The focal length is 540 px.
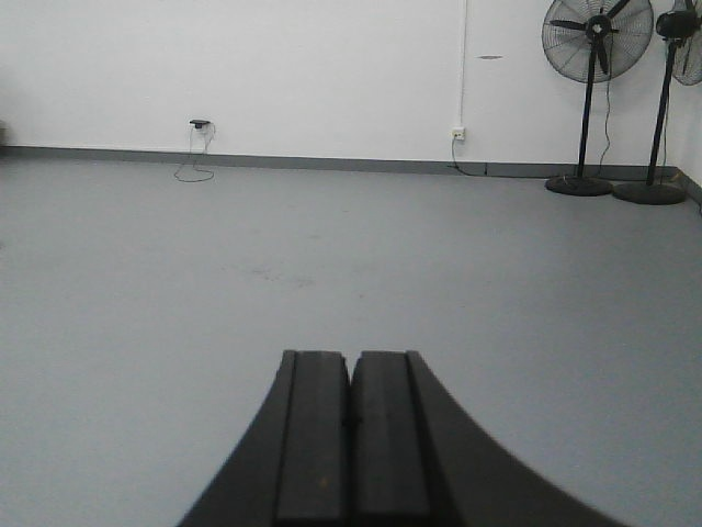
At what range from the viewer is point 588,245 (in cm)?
257.1

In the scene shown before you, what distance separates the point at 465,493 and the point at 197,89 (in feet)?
14.821

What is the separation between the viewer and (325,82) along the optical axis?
3970 millimetres

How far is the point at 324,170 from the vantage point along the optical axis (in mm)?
4133

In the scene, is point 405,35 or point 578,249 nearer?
point 578,249

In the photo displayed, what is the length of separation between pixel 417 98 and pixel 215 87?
61.90 inches

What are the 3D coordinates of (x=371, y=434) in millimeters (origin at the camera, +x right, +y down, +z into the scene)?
(5, 38, 107)

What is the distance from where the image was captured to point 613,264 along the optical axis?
2.361 meters

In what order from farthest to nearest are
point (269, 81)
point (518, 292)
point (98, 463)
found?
point (269, 81) > point (518, 292) > point (98, 463)

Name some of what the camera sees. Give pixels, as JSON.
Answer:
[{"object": "cable", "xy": [193, 177]}]

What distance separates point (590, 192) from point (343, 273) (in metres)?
1.837

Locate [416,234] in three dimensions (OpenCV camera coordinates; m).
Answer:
(0.354, -0.047, 2.787)

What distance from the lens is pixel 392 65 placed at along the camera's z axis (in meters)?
3.802

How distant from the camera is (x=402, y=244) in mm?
2664

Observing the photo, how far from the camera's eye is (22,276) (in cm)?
245.4

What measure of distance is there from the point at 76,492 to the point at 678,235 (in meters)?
2.705

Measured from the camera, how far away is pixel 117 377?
168.9cm

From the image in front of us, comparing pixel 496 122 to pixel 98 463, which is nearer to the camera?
pixel 98 463
